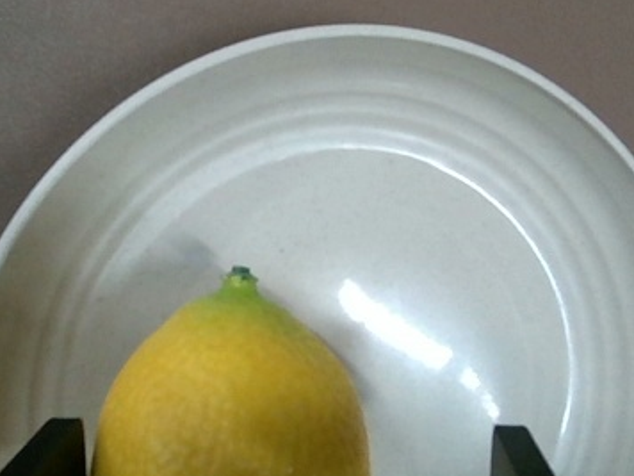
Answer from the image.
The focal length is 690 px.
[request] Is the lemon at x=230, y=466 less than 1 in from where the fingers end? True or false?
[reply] False.
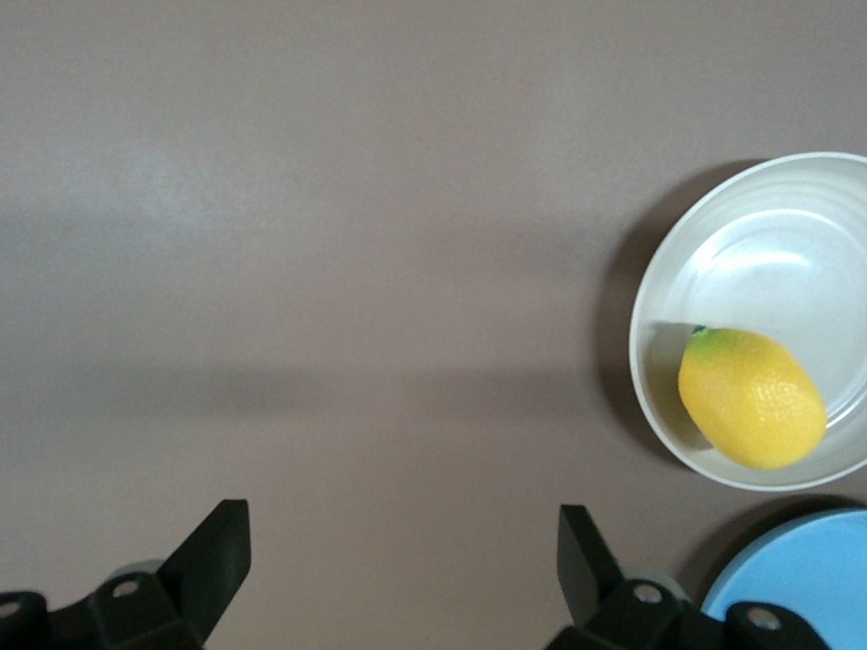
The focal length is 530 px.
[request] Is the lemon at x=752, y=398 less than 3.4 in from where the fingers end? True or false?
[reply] False.
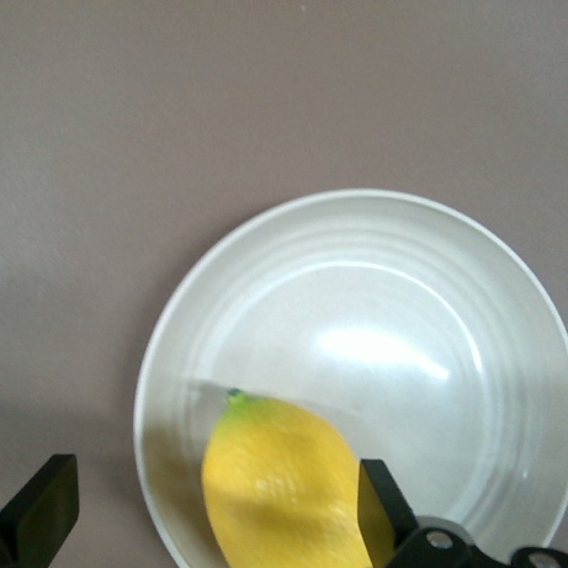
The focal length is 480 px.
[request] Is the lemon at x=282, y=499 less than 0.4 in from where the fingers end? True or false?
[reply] False.
